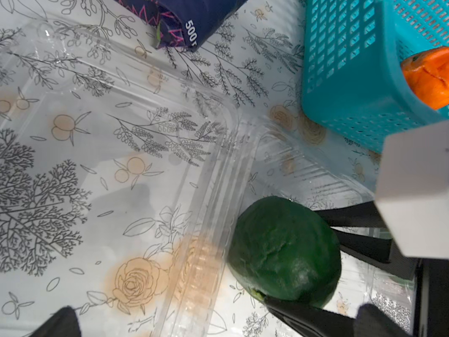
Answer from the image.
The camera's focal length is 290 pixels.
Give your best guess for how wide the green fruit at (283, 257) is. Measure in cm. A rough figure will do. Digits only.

7

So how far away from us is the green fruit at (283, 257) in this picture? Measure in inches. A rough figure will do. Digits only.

6

